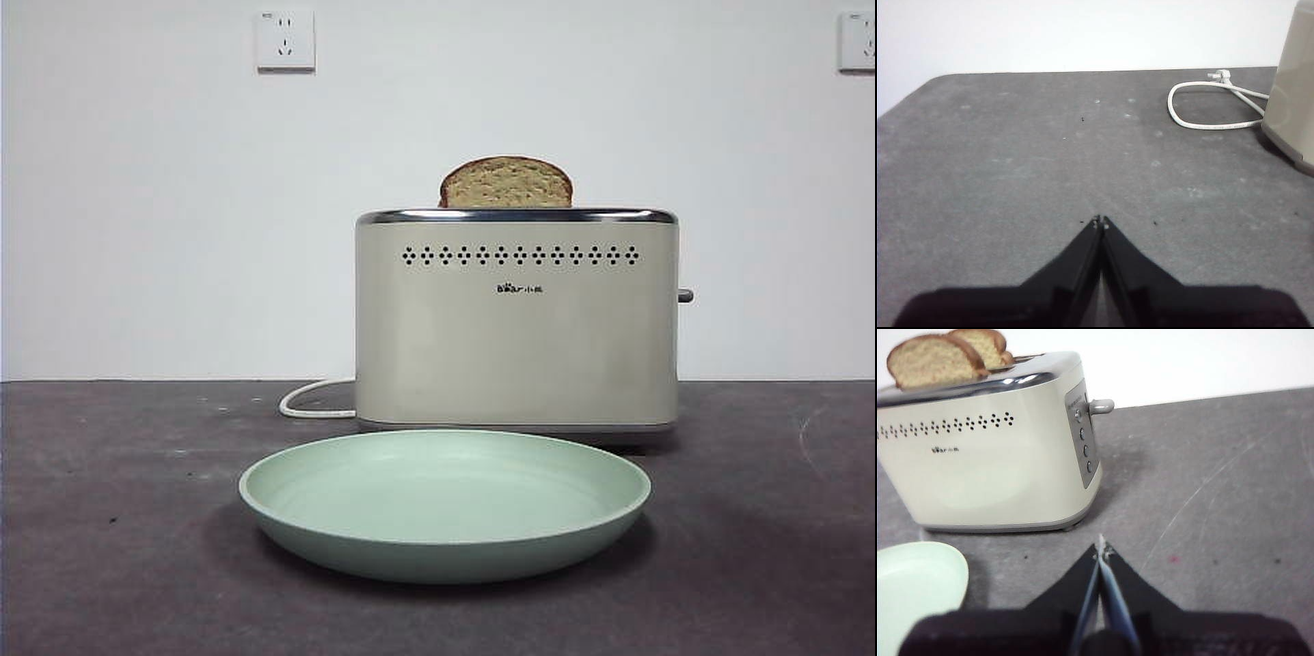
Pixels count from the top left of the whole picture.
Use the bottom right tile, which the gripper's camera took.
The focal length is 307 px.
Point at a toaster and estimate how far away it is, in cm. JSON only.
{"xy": [985, 451], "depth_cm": 31.1}
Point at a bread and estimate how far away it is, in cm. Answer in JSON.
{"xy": [928, 360], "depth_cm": 30.5}
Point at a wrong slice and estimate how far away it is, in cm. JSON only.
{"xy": [985, 343], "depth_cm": 35.6}
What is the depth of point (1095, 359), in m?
0.717
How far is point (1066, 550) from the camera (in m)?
0.340
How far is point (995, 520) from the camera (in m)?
0.362
